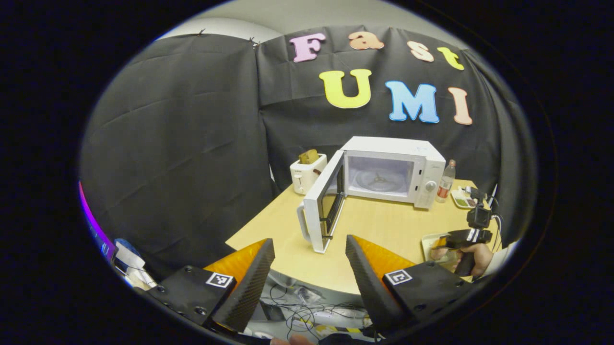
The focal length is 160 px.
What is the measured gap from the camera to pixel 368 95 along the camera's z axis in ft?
2.667

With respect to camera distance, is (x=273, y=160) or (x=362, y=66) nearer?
(x=362, y=66)

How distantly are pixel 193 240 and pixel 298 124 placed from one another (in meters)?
1.181

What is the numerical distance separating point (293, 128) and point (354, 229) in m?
0.904

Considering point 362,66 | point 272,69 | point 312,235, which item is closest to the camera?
point 312,235

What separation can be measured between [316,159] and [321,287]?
0.707 m

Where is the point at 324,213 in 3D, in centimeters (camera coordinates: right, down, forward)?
(5.0, 12.7, 42.2)

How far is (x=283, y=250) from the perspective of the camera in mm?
484

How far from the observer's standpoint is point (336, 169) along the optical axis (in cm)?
51.2

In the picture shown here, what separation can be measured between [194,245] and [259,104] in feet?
4.149

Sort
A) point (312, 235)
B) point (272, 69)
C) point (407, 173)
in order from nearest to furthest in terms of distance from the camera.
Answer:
point (312, 235) < point (407, 173) < point (272, 69)

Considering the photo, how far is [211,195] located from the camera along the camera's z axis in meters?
0.802

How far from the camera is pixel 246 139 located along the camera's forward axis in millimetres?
997

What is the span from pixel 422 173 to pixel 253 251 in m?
0.636

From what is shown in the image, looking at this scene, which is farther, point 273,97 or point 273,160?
point 273,160

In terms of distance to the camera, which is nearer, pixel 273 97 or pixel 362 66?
pixel 362 66

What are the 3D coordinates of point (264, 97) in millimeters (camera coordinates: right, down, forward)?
(-338, -690, 1022)

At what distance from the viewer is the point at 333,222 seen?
1.720 ft

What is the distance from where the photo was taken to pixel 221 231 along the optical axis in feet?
2.810

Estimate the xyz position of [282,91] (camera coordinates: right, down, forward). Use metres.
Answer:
(-0.187, -0.708, 0.978)

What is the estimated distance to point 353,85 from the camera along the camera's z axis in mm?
821

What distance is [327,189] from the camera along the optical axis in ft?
1.399

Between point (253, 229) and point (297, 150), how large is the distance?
76.2cm
